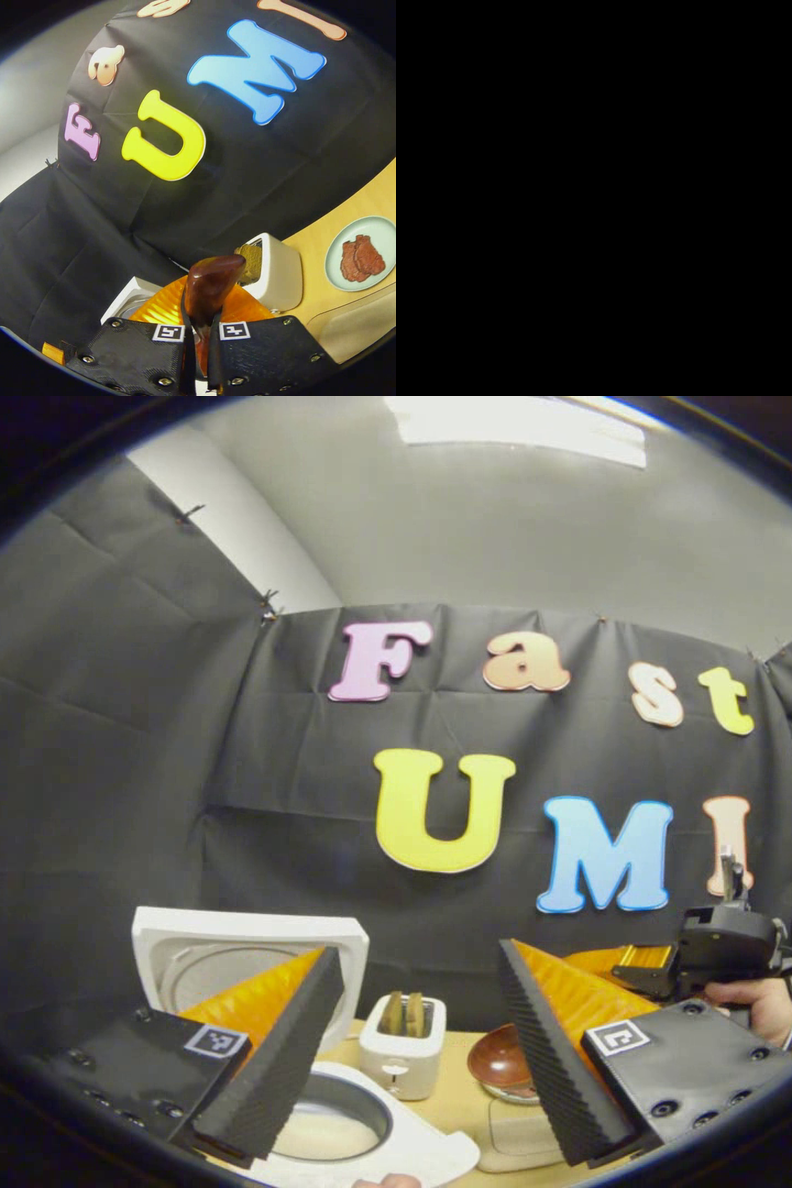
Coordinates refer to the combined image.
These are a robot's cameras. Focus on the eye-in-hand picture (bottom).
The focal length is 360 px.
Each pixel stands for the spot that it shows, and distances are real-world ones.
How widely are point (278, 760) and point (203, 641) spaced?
50.6 cm

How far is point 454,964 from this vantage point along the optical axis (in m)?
0.770

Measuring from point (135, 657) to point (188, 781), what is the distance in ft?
1.426

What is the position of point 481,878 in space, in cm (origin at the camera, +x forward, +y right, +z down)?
(81.7, 20.7, 24.0)

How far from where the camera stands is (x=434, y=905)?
82.0cm

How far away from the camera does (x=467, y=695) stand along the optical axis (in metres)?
0.954

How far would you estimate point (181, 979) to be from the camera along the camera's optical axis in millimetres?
261

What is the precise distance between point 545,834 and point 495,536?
1.987 m

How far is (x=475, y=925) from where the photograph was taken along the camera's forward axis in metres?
0.789

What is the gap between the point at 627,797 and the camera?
781 millimetres

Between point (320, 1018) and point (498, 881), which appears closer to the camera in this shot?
point (320, 1018)

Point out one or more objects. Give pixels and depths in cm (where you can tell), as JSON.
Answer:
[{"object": "toaster", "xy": [401, 1050], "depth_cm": 40.8}, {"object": "white rice cooker", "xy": [412, 1156]}]

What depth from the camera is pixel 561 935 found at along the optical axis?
0.738 metres

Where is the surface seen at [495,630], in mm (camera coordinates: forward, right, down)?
(1001, 313, -602)

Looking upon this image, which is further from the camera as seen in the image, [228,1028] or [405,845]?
[405,845]

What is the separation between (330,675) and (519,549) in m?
1.664

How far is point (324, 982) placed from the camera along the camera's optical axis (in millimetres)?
121

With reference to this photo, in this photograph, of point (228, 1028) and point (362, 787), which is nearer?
point (228, 1028)
